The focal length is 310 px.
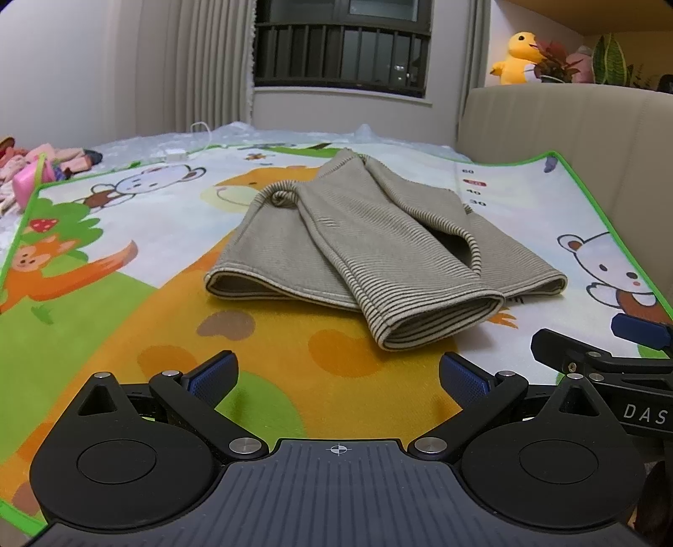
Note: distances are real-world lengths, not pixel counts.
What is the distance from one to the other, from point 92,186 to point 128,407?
654 millimetres

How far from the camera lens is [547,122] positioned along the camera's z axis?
0.596 m

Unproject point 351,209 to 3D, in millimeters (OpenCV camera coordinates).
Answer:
(14, -77, 346)

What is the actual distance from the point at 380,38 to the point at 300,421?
2.533 meters

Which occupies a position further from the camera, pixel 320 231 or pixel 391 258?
pixel 320 231

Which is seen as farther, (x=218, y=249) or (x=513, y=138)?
(x=513, y=138)

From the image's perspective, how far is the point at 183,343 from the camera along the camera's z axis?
0.608 ft

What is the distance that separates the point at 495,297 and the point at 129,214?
454 millimetres

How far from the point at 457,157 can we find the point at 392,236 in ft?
3.165

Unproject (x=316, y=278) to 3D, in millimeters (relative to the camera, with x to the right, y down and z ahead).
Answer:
(-17, -1, 247)

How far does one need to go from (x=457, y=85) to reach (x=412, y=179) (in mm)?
1795

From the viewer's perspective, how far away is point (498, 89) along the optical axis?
0.888 meters

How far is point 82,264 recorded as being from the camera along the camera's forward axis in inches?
10.06

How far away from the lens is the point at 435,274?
21.7 cm

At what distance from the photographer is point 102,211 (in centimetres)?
38.3

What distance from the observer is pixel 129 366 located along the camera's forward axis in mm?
161

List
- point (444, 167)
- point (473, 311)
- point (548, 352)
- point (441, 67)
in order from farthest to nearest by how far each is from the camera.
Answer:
point (441, 67) → point (444, 167) → point (473, 311) → point (548, 352)

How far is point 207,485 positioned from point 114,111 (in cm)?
217.4

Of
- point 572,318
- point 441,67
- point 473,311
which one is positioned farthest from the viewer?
point 441,67

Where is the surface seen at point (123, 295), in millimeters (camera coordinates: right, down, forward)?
(-178, 14, 217)

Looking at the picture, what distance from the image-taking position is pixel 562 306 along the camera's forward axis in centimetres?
25.9

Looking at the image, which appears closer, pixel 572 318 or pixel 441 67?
pixel 572 318

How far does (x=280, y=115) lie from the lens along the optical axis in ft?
6.812
